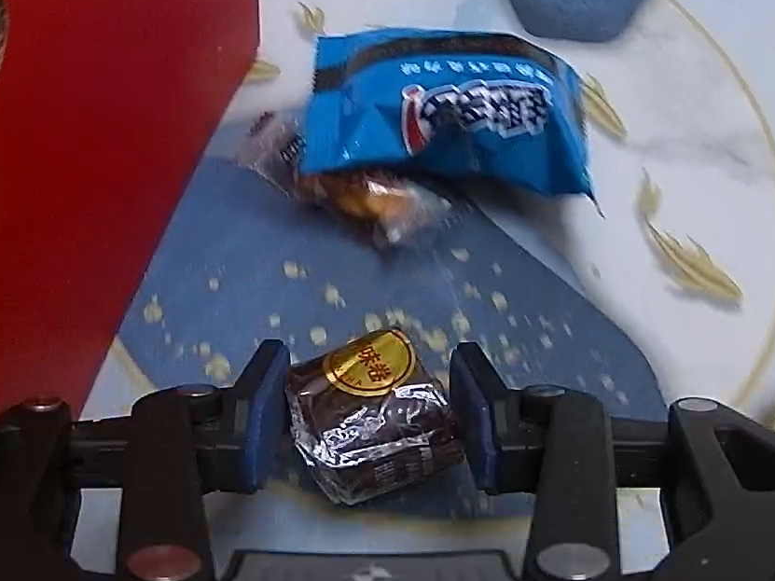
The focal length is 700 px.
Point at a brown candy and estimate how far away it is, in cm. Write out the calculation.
Location: (371, 423)
Edge pixels: (296, 448), (441, 388)
Span in the image = √((441 − 296)² + (448 − 388)²) = 157 px
Physical span ≈ 3.2 cm
Distance from the camera = focal length × physical span / span in the image = 700 × 3.2 / 157 = 14.3 cm
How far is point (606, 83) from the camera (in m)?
0.24
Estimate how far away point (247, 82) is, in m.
0.22
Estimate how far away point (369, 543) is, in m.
0.15
